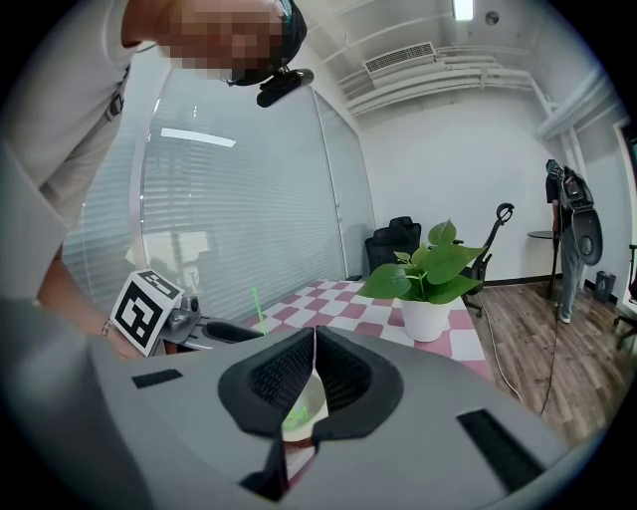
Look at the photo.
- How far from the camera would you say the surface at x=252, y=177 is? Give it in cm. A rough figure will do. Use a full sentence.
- The surface at x=252, y=177 is at a depth of 57 centimetres.
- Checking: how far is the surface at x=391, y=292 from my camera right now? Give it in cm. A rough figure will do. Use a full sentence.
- The depth at the surface at x=391, y=292 is 18 centimetres.
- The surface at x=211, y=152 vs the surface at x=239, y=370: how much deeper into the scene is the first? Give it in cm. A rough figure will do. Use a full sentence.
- The surface at x=211, y=152 sits deeper in the scene than the surface at x=239, y=370, by 38 centimetres.
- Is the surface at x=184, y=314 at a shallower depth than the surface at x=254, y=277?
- yes
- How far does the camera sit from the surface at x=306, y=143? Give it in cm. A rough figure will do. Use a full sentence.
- By my estimate, the surface at x=306, y=143 is 89 centimetres from the camera.
